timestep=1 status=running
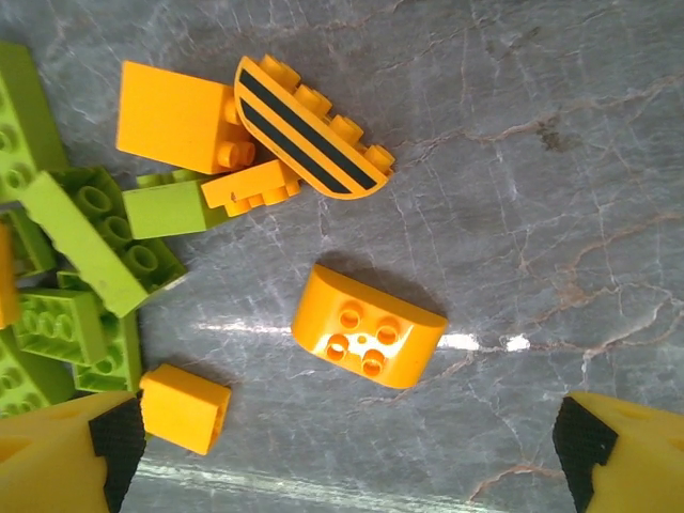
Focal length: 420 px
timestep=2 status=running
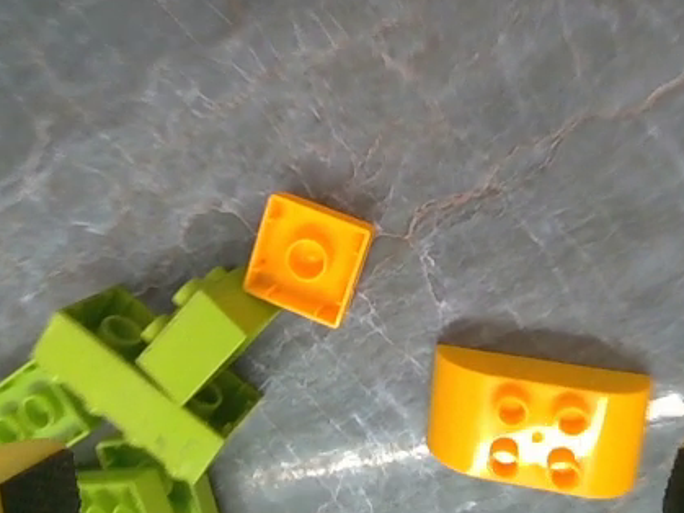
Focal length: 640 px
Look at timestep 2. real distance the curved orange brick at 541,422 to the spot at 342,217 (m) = 0.080
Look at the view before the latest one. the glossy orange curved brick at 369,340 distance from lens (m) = 0.169
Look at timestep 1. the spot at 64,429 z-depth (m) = 0.071
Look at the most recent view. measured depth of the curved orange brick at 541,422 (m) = 0.175
